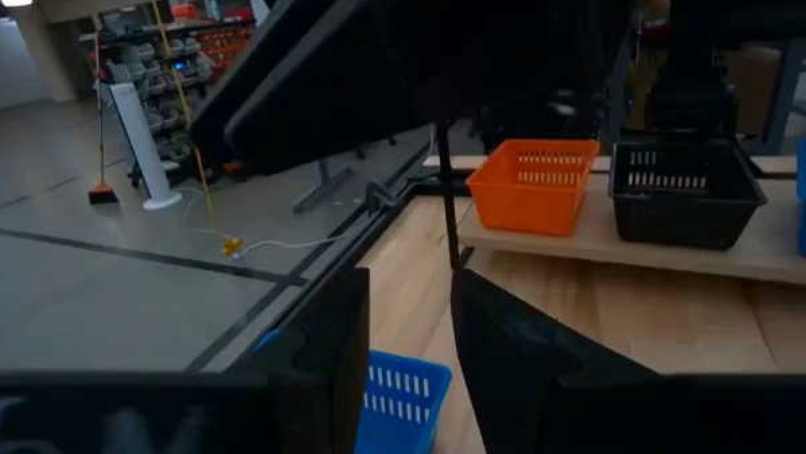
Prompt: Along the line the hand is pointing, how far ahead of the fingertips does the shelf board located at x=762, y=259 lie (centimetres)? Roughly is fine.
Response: 23

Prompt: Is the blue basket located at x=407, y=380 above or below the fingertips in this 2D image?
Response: below

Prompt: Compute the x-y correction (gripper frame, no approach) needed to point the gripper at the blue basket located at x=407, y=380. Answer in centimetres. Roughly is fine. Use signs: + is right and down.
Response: [1, 16]

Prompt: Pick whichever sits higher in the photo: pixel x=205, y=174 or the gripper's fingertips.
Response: pixel x=205, y=174

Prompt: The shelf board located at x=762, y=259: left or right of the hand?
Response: right

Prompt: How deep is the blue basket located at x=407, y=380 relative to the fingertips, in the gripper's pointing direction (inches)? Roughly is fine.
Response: 6

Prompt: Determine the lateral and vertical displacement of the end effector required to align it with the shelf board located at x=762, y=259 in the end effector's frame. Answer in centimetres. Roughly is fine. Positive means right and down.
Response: [31, 10]

